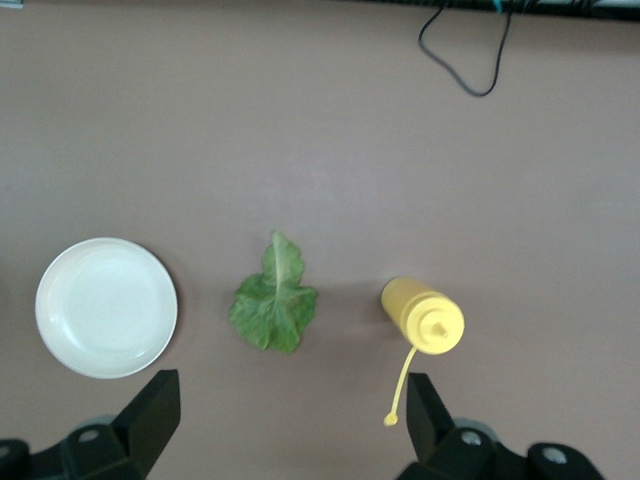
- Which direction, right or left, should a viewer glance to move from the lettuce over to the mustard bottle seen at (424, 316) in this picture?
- Right.
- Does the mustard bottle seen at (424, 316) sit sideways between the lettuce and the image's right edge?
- Yes.
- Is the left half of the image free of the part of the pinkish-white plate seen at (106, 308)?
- No.
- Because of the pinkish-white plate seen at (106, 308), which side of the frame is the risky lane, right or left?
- Left.
